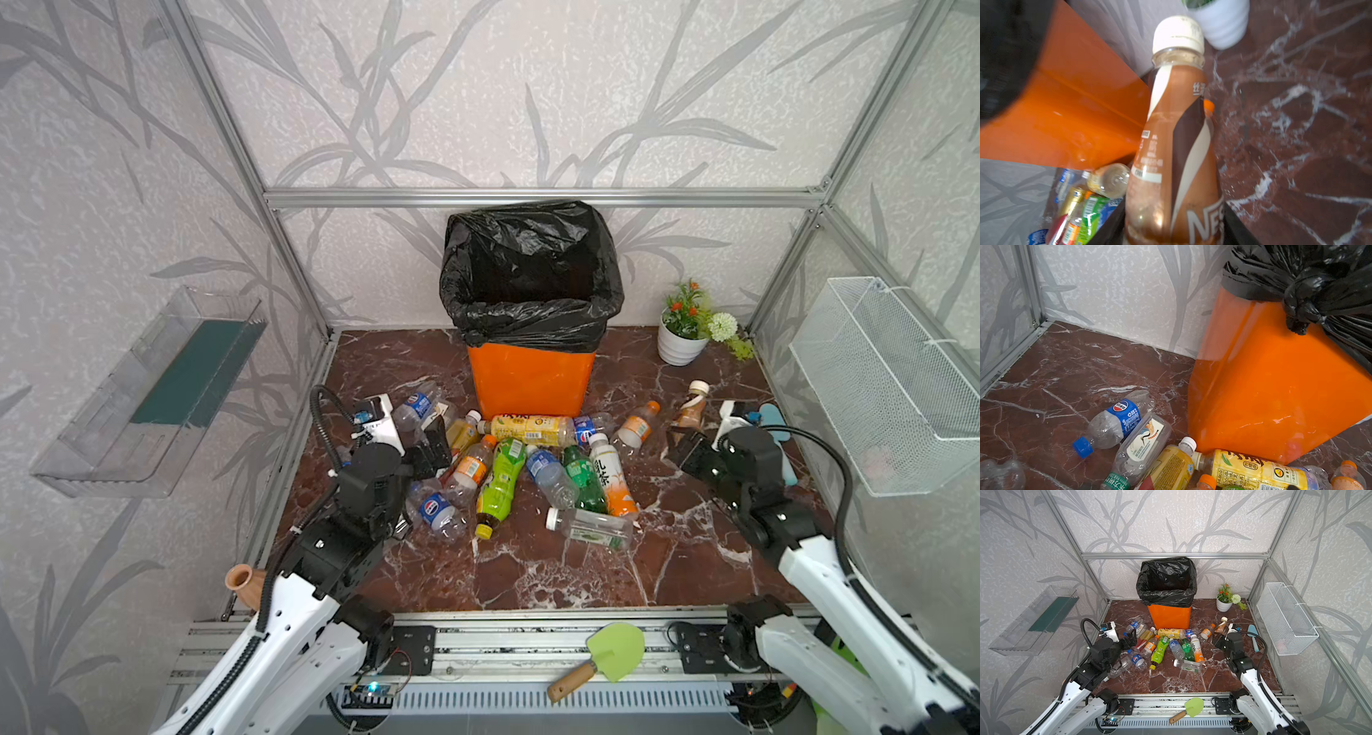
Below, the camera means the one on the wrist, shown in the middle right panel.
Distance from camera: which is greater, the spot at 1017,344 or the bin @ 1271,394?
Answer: spot at 1017,344
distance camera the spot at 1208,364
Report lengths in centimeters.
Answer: 37.2
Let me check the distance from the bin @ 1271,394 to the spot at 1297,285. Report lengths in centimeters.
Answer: 14.6
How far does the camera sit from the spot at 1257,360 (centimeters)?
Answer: 22.9
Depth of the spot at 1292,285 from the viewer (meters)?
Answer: 0.158
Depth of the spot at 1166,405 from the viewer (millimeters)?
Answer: 466
